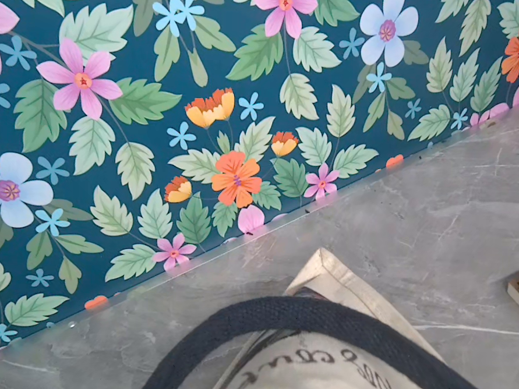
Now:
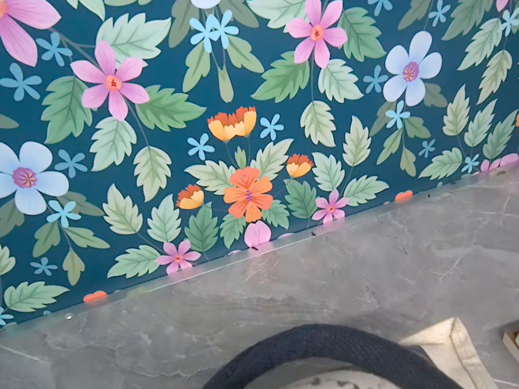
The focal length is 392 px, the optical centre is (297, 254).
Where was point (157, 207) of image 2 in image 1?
[146, 204]
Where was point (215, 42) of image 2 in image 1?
[181, 24]
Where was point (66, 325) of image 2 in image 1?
[70, 334]
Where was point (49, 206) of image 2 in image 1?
[36, 216]
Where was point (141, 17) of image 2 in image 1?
[102, 8]
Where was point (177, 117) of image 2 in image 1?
[153, 109]
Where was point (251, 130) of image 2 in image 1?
[230, 112]
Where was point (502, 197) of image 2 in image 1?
[494, 148]
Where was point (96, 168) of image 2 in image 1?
[78, 171]
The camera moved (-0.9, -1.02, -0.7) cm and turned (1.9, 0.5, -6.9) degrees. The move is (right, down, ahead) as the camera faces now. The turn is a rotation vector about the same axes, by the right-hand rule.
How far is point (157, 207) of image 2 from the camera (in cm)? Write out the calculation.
Same point in image 1: (146, 204)
Lens distortion: small
Without the rotation = (146, 204) rotated by (-1.9, -0.5, 6.9) degrees = (149, 199)
Shift in x = 149 − 157 = -8 px, too small to triangulate
Estimated depth ≈ 52.7 cm
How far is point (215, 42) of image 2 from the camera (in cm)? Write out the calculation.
Same point in image 1: (181, 24)
Lens distortion: small, but non-square pixels can throw off triangulation
Estimated depth ≈ 43.5 cm
